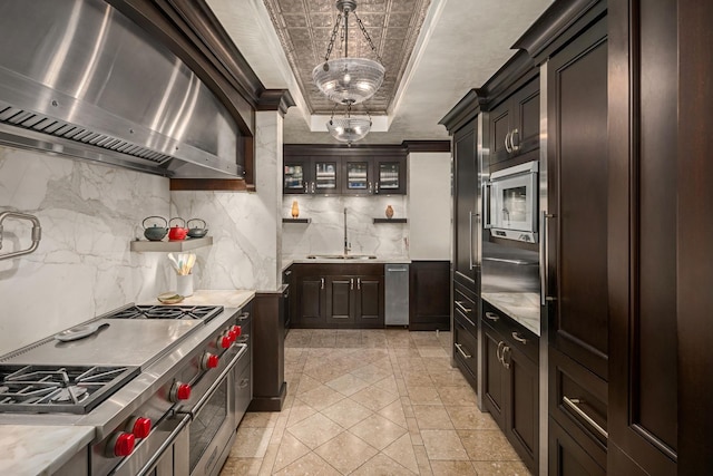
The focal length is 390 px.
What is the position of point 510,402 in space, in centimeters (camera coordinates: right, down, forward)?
(101, 108, 255)

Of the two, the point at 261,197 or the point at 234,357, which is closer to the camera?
the point at 234,357

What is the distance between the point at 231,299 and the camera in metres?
2.83

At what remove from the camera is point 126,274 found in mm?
2463

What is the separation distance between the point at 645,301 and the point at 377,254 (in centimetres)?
526

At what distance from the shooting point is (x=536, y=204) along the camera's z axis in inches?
86.1

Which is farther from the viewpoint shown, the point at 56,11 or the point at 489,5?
the point at 489,5

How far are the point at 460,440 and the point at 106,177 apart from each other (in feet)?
9.26

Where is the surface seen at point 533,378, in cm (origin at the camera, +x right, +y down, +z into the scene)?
(99, 79, 220)

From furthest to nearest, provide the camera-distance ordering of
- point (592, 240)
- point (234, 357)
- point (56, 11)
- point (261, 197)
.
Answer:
point (261, 197)
point (234, 357)
point (592, 240)
point (56, 11)

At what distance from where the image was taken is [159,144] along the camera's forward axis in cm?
178

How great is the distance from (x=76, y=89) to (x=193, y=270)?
2.09 m

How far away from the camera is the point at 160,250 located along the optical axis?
2451 millimetres

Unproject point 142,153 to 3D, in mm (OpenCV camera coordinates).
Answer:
(-1216, -480, 2215)

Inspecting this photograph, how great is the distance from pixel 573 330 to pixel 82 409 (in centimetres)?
191

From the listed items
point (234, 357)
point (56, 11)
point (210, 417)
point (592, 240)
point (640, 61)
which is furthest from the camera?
point (234, 357)

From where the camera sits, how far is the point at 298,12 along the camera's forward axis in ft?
8.30

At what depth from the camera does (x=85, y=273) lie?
208 centimetres

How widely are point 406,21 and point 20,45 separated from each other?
222cm

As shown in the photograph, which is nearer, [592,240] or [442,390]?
[592,240]

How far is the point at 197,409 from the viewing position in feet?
5.99

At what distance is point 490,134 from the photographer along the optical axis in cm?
304

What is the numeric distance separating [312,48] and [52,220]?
2152mm
